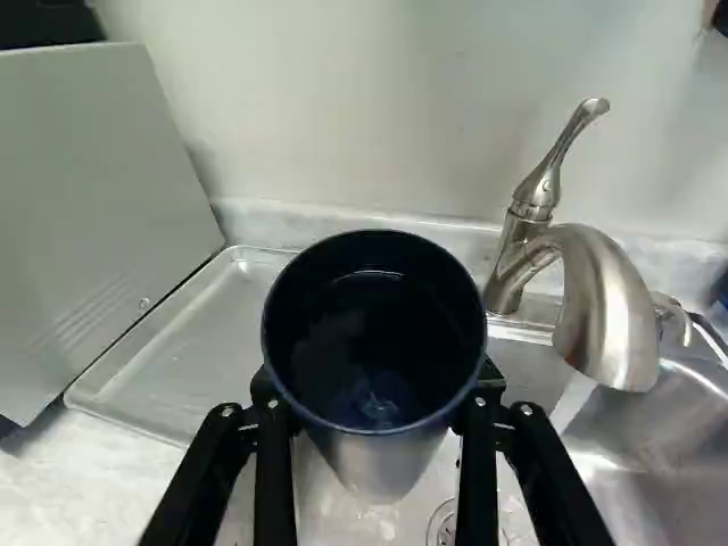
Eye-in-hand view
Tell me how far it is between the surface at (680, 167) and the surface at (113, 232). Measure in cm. 71.0
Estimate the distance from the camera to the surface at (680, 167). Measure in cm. 33.8
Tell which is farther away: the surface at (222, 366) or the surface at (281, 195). surface at (281, 195)
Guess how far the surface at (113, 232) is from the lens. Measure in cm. 31.4
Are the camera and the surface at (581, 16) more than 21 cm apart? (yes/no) yes
